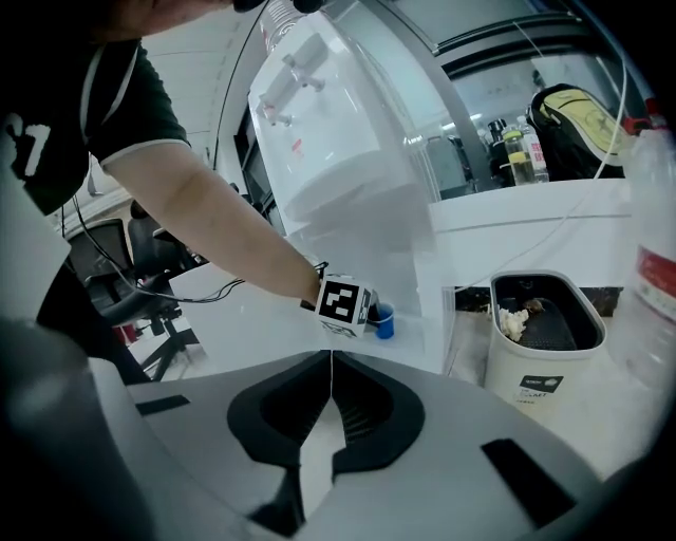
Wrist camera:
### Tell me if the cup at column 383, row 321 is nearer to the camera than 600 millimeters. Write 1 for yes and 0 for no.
1

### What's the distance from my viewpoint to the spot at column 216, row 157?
The spot at column 216, row 157 sits about 221.9 centimeters away.

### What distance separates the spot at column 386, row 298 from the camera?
Looks like 44.8 centimeters.

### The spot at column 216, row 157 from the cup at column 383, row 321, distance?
I'd say 383.0 centimeters.

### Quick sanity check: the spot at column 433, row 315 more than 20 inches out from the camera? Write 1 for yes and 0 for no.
0

